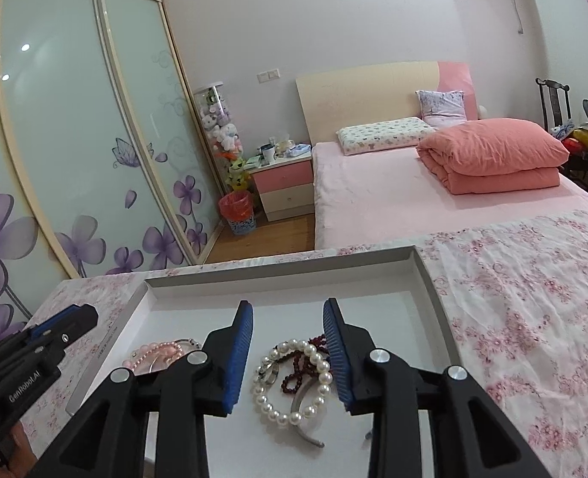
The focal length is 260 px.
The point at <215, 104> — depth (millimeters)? It's about 1747 millimeters away.
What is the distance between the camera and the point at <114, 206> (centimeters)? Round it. It's about 109 centimeters away.
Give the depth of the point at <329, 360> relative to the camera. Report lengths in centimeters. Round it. I'd estimate 18 centimeters.
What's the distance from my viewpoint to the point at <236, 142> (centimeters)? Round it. Approximately 194 centimeters.
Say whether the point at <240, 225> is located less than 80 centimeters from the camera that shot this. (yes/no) No.
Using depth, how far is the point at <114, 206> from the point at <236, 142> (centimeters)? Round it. approx 113 centimeters
